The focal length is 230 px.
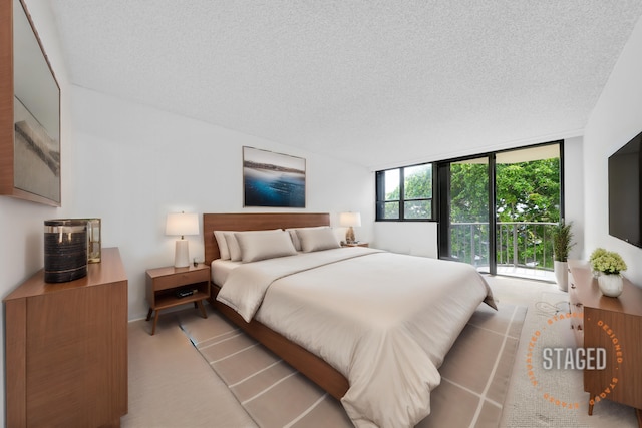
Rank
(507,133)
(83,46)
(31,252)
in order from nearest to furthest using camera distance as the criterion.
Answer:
(31,252), (83,46), (507,133)

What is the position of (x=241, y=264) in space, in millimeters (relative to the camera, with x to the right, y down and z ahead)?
(-911, 573, 2680)

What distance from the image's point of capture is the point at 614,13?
4.63 ft

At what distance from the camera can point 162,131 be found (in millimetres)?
2723

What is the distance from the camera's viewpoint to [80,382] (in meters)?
1.07

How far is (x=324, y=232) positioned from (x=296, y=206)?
0.69m

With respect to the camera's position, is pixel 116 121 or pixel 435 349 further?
pixel 116 121

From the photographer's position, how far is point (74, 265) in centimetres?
120

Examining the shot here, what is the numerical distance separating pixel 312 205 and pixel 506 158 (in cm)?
358

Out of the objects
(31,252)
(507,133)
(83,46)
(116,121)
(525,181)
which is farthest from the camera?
(525,181)

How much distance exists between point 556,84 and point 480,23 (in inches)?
51.9

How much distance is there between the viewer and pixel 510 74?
1.98 metres

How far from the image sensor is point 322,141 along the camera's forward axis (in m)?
3.83

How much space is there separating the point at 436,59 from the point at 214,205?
288 cm

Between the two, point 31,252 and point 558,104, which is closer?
point 31,252

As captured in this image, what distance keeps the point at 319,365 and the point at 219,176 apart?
2614 millimetres

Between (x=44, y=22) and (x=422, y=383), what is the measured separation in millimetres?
2858

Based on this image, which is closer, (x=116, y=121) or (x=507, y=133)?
(x=116, y=121)

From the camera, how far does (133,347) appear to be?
2.04 m

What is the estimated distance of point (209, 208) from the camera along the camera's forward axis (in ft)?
10.1

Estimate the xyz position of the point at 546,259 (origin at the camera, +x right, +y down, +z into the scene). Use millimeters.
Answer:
(4153, 832, 4328)

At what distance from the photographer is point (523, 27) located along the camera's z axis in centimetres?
150

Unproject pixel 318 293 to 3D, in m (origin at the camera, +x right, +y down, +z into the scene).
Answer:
(-0.02, 0.57, 1.70)
